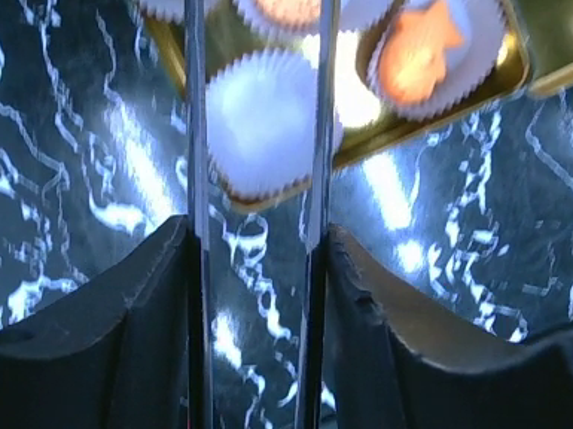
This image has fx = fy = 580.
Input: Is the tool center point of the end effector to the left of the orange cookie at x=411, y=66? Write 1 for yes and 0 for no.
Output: 1
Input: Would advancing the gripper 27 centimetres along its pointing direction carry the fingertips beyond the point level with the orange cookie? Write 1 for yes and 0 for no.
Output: 1
